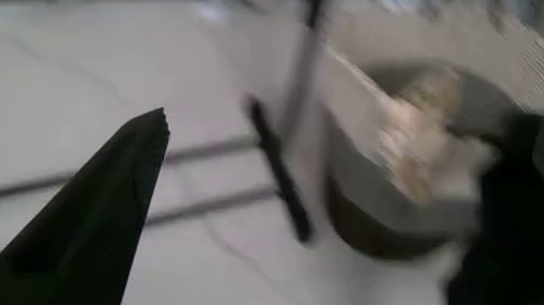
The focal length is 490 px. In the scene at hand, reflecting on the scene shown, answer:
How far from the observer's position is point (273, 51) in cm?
140.2

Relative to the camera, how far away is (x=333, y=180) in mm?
982

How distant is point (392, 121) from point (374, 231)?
1.136 ft

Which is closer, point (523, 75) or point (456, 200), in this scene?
point (456, 200)

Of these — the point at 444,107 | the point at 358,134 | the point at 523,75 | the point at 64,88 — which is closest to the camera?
the point at 444,107

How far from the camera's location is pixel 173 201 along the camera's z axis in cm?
106.8

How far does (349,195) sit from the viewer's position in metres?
0.930

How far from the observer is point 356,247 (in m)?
1.054

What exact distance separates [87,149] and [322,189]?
539mm

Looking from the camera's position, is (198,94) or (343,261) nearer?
(343,261)

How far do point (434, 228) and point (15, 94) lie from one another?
97.9cm

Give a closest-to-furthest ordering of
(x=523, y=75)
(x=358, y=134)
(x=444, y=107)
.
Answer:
(x=444, y=107) < (x=358, y=134) < (x=523, y=75)

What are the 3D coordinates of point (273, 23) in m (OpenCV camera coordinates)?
(0.009, -0.397, 1.472)

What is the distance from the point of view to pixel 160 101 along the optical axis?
122.2 centimetres

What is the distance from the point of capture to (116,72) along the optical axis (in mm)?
1256

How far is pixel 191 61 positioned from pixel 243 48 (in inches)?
6.33

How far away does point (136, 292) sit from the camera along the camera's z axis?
0.944 meters

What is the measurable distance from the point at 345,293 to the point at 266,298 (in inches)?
6.56

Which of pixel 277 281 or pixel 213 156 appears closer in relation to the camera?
pixel 277 281

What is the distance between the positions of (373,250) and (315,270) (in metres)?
0.131

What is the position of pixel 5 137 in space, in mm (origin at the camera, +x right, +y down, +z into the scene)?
(-573, -33, 1095)

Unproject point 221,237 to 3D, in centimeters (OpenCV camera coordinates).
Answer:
(-10.3, 17.9, 104.0)

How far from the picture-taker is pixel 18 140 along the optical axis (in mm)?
1095
